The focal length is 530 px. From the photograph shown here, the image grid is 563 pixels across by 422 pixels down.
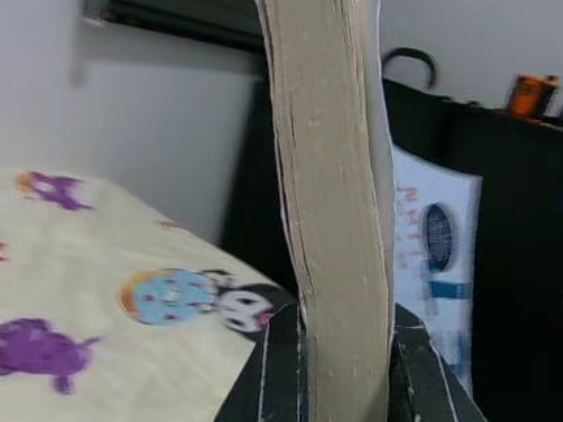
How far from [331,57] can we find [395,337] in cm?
4.9

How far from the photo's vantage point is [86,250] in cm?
82.4

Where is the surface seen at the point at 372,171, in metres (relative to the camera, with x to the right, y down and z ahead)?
(0.015, -0.007, 0.089)

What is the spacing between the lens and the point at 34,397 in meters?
0.501

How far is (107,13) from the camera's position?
0.935 m

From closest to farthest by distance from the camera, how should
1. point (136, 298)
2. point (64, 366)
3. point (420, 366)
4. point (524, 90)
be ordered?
point (420, 366), point (64, 366), point (136, 298), point (524, 90)

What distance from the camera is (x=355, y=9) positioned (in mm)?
92

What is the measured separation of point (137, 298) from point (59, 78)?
0.434 metres

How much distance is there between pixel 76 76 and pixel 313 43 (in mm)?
949

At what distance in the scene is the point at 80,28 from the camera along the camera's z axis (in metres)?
0.926

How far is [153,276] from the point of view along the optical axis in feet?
2.641

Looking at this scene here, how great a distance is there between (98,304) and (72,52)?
47.0 cm

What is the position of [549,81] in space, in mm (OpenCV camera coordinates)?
(515, -250, 1007)

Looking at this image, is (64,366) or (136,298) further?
(136,298)

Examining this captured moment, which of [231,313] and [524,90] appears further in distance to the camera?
[524,90]

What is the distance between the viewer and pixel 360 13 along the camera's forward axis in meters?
0.092

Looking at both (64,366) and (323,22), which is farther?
(64,366)

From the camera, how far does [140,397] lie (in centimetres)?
54.4

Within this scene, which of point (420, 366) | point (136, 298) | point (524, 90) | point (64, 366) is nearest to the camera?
point (420, 366)

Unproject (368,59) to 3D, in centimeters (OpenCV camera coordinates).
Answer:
(1.5, -2.6, 9.2)

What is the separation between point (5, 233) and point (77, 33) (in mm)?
367

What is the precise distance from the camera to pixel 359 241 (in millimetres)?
87

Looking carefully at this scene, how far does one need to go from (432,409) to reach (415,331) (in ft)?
0.056
